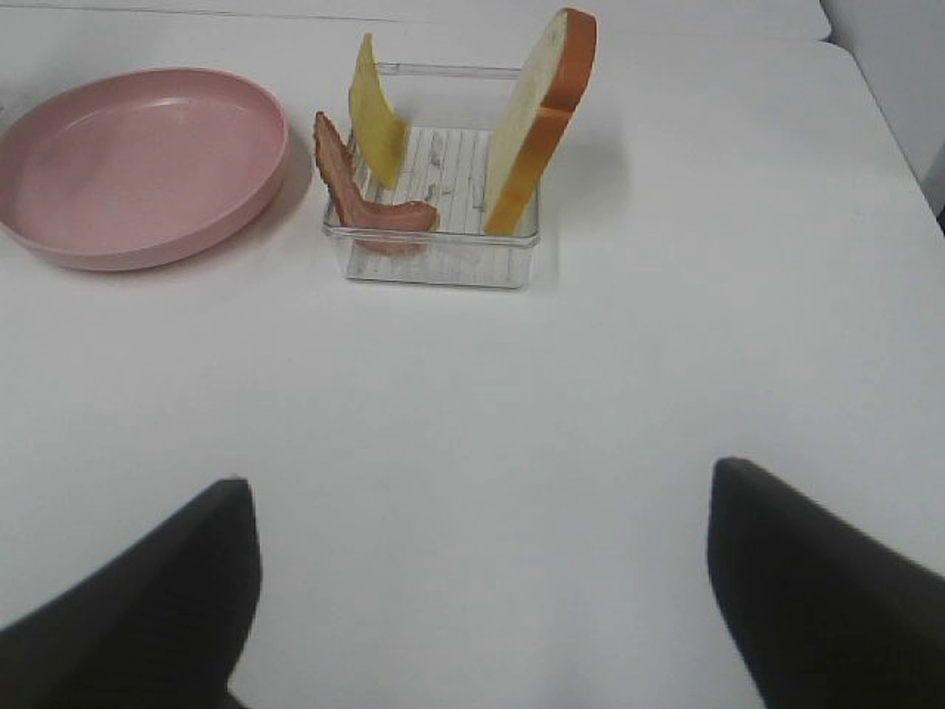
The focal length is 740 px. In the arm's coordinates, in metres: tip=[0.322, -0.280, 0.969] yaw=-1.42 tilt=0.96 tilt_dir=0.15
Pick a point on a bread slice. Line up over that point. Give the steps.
Bread slice: at (555, 73)
Where the gripper would land: below the image
Gap right in the image: about 0.053 m
Gap up in the image: about 0.316 m
Image right, in the arm's axes = (cos(yaw), sin(yaw)) = (cos(-1.42), sin(-1.42)) = (0.150, -0.989)
Image up, in the arm's axes = (-sin(yaw), cos(yaw)) = (0.989, 0.150)
Move = gap right * image right + gap up * image up = 0.053 * (0.150, -0.989) + 0.316 * (0.989, 0.150) = (0.320, -0.005) m
New position = tip + move = (0.322, -0.280) + (0.320, -0.005) = (0.642, -0.285) m
Distance to move = sqrt(0.320^2 + (-0.005)^2) = 0.320 m
Lined up before the move (within 0.02 m)? 0.320 >= 0.02, so no
